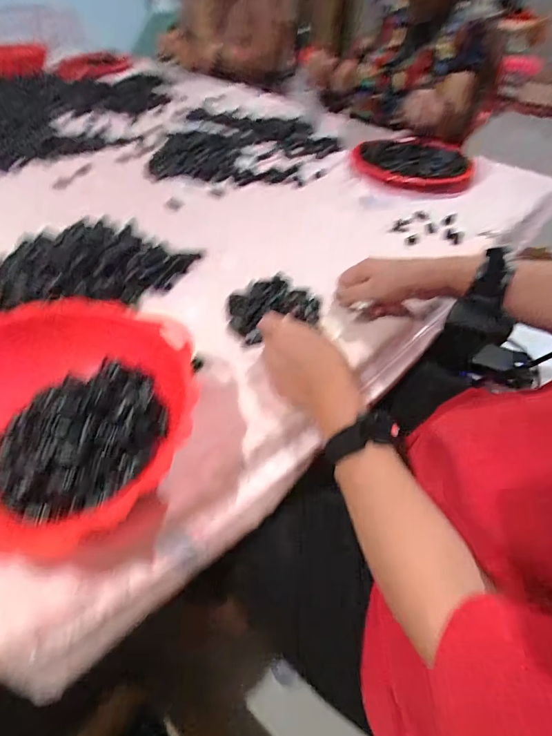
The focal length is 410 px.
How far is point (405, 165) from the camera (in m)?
0.911
